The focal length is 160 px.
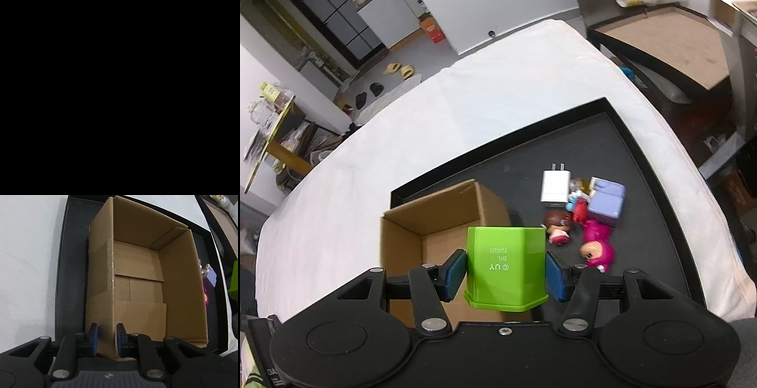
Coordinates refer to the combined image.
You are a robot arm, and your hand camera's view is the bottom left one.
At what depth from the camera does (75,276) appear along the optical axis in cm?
22.6

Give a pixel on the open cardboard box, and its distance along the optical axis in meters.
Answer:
(144, 283), 0.261 meters

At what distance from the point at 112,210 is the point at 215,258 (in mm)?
338

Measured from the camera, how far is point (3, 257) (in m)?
0.187

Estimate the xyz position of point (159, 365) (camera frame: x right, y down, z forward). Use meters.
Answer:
(0.019, 0.034, 0.066)

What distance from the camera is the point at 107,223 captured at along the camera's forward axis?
16.7 centimetres

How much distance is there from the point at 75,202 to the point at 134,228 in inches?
5.13

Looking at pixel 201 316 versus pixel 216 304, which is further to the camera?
pixel 216 304

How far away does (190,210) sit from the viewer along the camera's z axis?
1.425ft

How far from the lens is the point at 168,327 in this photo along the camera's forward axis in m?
0.245

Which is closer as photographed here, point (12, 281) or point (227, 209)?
point (12, 281)

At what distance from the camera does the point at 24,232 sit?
209 millimetres

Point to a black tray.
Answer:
(66,265)

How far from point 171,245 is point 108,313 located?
0.178 meters

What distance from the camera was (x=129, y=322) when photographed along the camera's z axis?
0.727ft

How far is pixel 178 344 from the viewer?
8.8 cm

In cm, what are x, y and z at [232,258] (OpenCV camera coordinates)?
(40.9, -11.4, 46.9)

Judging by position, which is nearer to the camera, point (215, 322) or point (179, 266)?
point (179, 266)

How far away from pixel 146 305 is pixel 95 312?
96 mm
